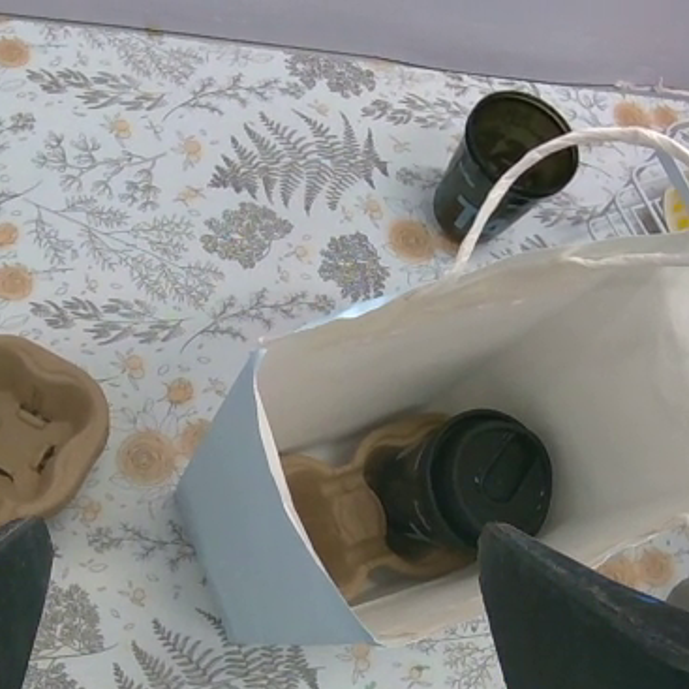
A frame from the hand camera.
Left or right: in which direction does the cup need to move to be horizontally centred, with the camera kept still?
Options: right | left
=> left
In this photo, with respect to the cup, does the paper bag seen at 618,346 appear left or right?
Options: left | right
=> right
Tell me whether the paper bag seen at 618,346 needs to go down or up in the image to reach the cup.
Options: up | down
=> down
Looking at the gripper camera image, is the cup wider than 6 in?
Options: Yes | No
=> No
